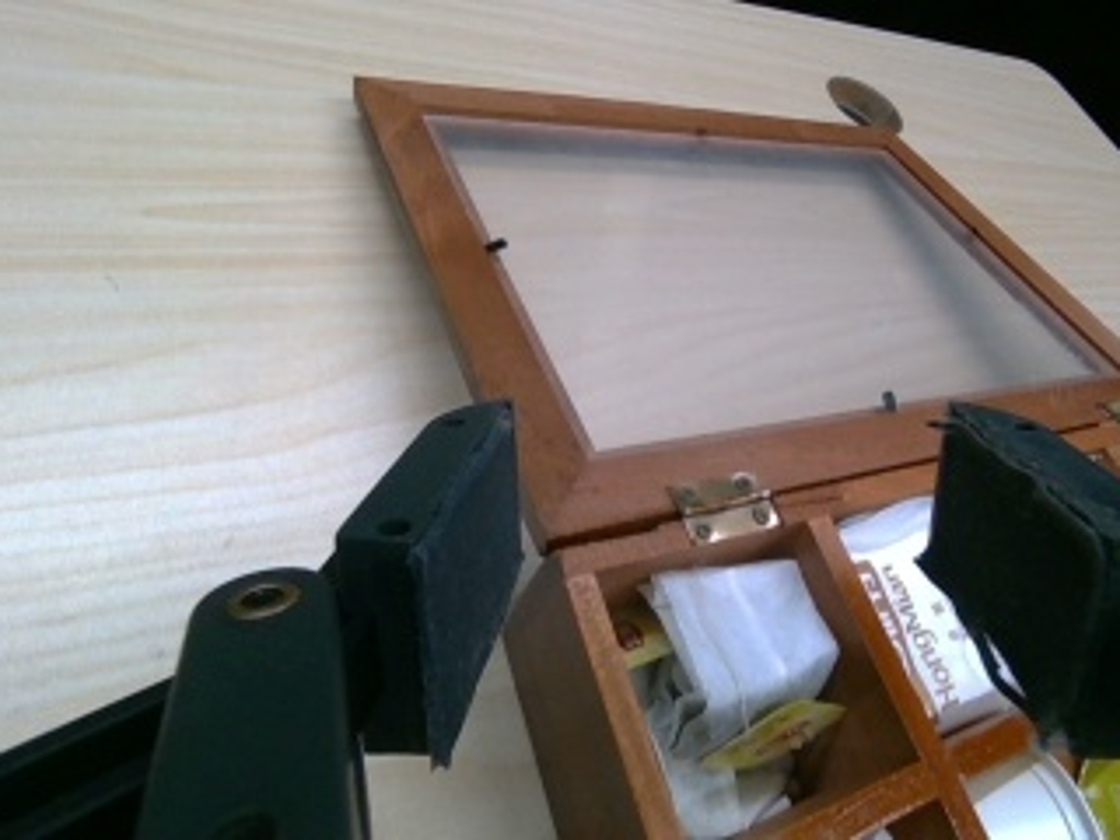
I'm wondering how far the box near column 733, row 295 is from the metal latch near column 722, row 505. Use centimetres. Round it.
Roughly 14 cm.
